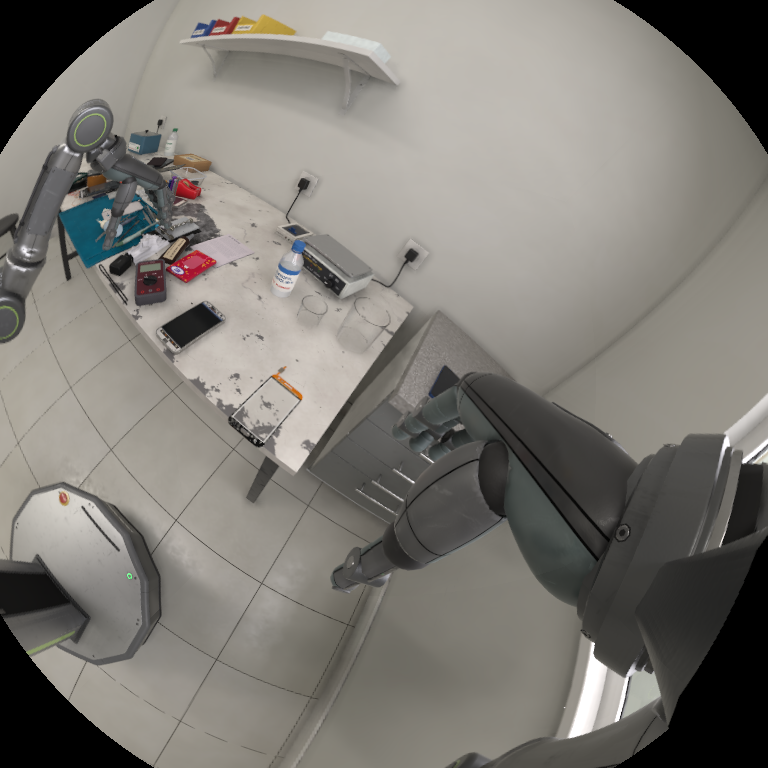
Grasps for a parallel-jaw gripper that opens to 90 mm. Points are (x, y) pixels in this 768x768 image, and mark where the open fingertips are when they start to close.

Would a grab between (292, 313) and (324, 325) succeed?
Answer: Yes

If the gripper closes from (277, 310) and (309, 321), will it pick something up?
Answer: No

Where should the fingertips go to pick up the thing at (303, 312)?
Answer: [[292, 310], [323, 327]]

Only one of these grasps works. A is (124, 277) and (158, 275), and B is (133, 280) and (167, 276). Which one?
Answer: B

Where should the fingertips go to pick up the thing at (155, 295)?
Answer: [[132, 285], [168, 279]]

